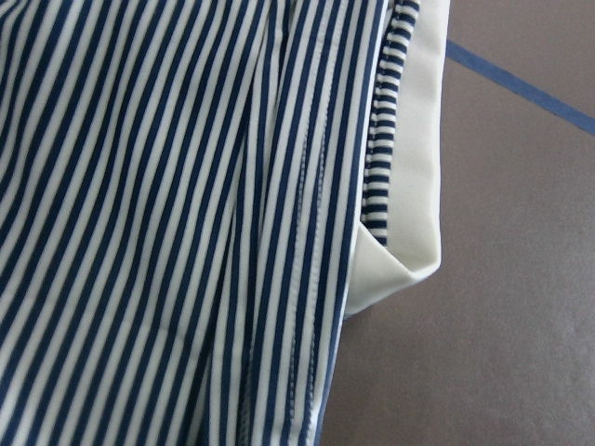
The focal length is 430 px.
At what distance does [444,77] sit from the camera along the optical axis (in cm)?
21.2

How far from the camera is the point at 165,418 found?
5.41 inches

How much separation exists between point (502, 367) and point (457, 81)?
0.136 m

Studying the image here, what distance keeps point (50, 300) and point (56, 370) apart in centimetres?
2.2

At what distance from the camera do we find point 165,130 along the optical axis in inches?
6.13

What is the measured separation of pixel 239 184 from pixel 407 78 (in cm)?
9.2

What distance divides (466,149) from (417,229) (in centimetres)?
6.6

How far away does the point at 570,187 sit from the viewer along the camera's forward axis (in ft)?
0.716

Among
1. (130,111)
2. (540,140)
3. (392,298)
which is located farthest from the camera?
(540,140)

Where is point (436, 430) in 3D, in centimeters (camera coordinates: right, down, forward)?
(5.4, 8.3, 17.0)

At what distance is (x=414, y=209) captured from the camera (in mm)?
167

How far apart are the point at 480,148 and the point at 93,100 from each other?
170 mm

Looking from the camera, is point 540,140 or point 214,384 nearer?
point 214,384

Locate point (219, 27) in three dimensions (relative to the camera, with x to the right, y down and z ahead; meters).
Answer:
(-0.031, -0.076, 0.169)

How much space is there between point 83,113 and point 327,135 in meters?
0.086

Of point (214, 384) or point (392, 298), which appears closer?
point (214, 384)

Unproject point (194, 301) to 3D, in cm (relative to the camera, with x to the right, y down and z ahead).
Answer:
(-3.5, 2.7, 14.5)

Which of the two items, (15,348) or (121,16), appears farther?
(121,16)

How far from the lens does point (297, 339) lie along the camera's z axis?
14.0 centimetres

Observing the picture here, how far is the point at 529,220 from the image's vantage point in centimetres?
20.6

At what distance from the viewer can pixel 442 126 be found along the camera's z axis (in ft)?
0.673

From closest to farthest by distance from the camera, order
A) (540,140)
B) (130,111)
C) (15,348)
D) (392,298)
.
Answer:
(15,348)
(130,111)
(392,298)
(540,140)

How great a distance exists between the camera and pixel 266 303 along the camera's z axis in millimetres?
142
